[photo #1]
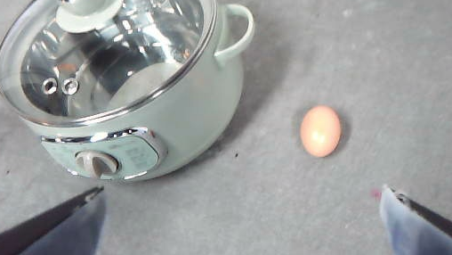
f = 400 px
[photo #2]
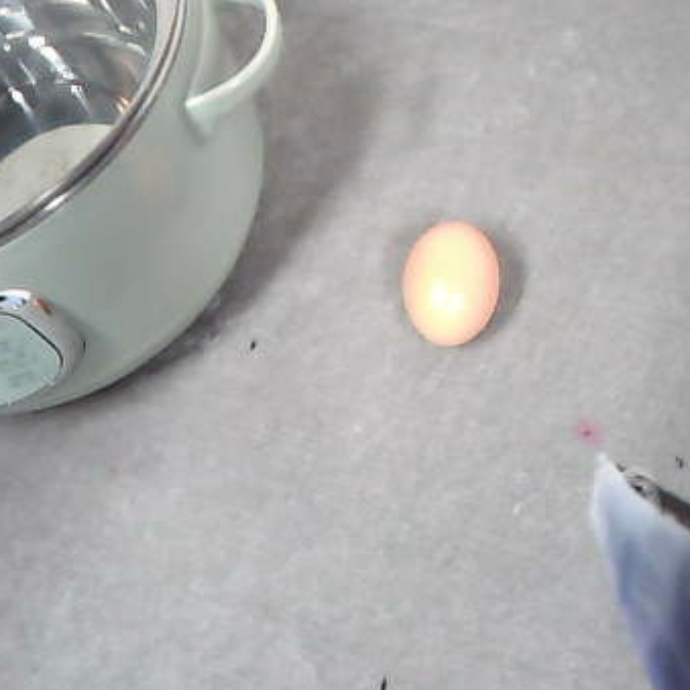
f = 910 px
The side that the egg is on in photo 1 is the right.
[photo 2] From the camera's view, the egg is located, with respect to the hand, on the right.
